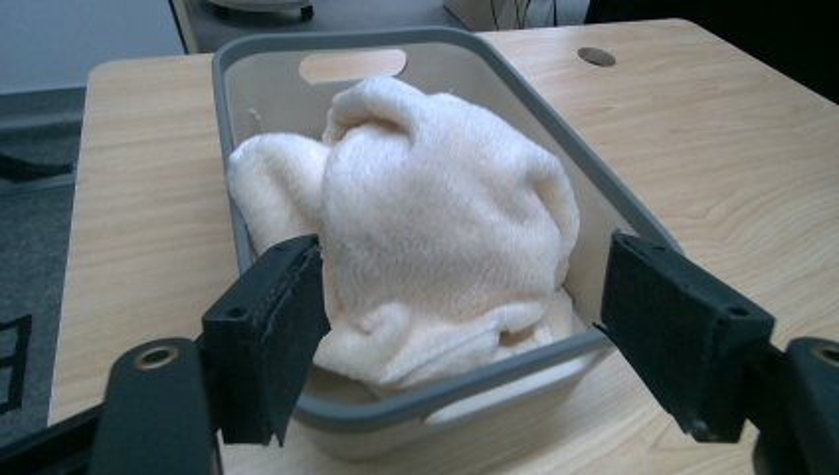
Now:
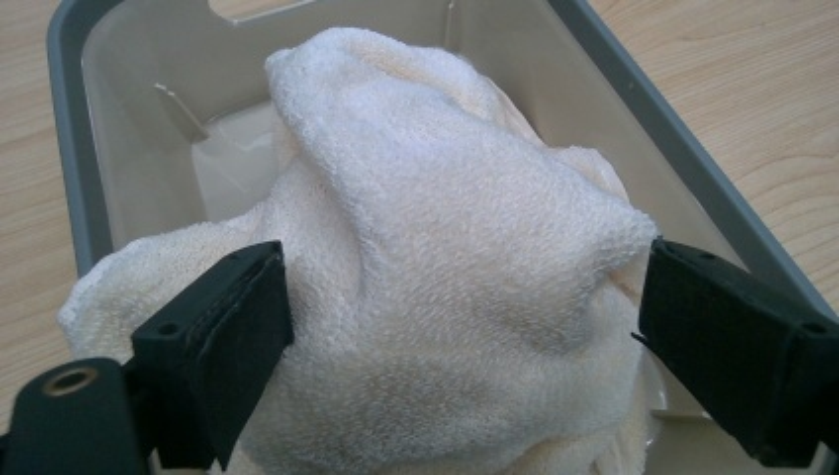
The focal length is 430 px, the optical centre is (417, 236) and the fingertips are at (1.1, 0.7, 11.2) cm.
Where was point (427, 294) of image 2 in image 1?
[443, 148]
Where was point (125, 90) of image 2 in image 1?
[236, 104]
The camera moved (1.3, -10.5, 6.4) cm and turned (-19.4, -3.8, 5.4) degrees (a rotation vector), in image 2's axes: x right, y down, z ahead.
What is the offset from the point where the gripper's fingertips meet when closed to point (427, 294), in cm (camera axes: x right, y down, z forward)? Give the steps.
Same point in image 1: (443, 148)
Lens distortion: small
Without the rotation = (443, 148) rotated by (19.4, 3.8, -5.4) degrees = (461, -27)
Disparity in y = -27 - 294 = -321 px
Pixels from centre = -27 - 236 = -263 px
Depth = (focal length * move down - pixels from centre * move ahead) / disparity = (430 * (-10.5) - (-263) * 6.4) / (-321) = (-4515 - (-1683.2)) / (-321) = -2831.8 / (-321) = 8.8 cm
Right of the camera = (x - centre x) * depth / focal length = (427 - 417) * 8.8 / 430 = 0.2 cm
Down from the camera = (y - centre y) * depth / focal length = (294 - 236) * 8.8 / 430 = 1.2 cm
From the fingertips = (right, down, depth) - fingertips = (0.2, 1.2, 8.8) - (1.1, 0.7, 11.2) = (-0.9, 0.5, -2.4) cm
If I closed now, would that point be between the fingertips? yes
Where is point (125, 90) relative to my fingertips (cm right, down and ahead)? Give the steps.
Same point in image 1: (236, 104)
Lens distortion: small
Without the rotation = (236, 104) rotated by (19.4, 3.8, -5.4) degrees = (220, -53)
Disparity in y = -53 - 90 = -143 px
Pixels from centre = -53 - 236 = -289 px
Depth = (focal length * move down - pixels from centre * move ahead) / disparity = (430 * (-10.5) - (-289) * 6.4) / (-143) = (-4515 - (-1849.6)) / (-143) = -2665.4 / (-143) = 18.6 cm
Right of the camera: about -12.8 cm
Down from the camera: about -6.5 cm
From the fingertips = (right, down, depth) - fingertips = (-12.8, -6.5, 18.6) - (1.1, 0.7, 11.2) = (-13.9, -7.2, 7.4) cm
If I closed now, would that point be between the fingertips? no
